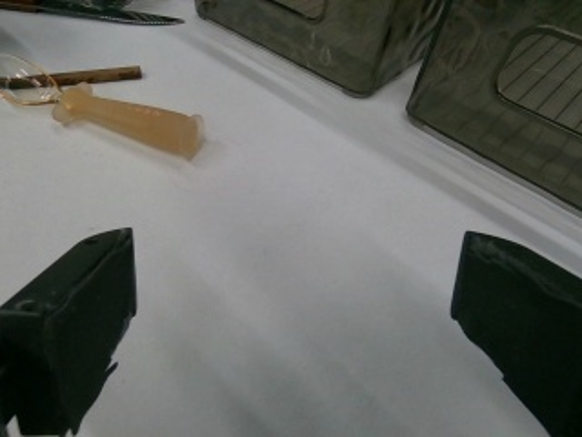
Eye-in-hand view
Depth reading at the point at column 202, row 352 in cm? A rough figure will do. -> 13
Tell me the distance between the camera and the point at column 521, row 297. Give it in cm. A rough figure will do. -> 8
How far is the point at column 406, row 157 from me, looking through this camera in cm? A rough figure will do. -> 20
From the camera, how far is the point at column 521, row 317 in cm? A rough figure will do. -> 8
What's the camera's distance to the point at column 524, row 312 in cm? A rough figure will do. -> 8
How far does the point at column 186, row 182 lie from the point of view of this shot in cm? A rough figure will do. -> 18
